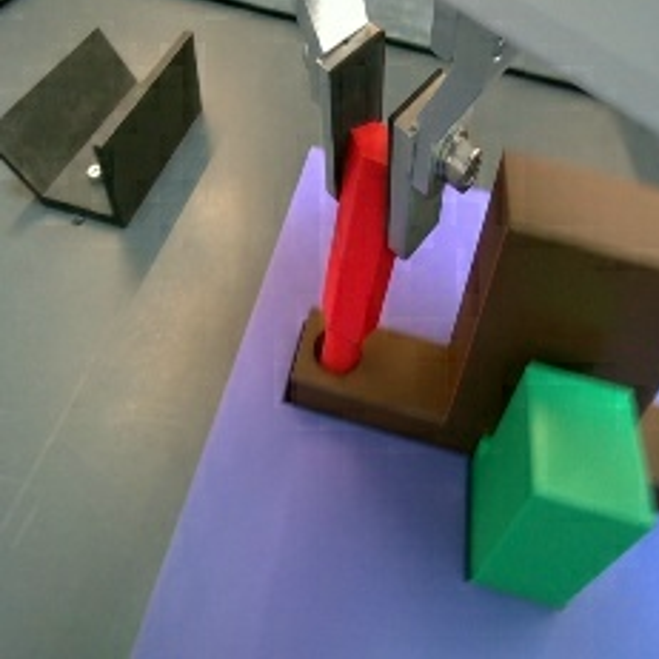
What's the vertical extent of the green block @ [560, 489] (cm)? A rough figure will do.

11

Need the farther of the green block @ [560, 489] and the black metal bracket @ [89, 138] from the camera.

black metal bracket

